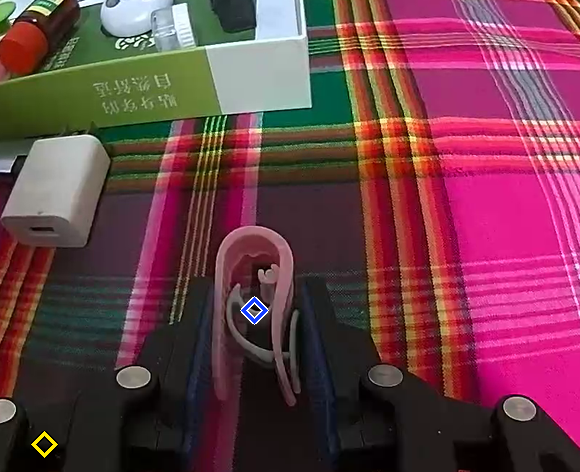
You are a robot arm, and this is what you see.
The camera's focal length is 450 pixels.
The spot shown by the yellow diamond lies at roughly 63 mm from the camera.
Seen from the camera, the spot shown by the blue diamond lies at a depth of 125 mm.
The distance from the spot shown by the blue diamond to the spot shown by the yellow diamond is 71 mm.
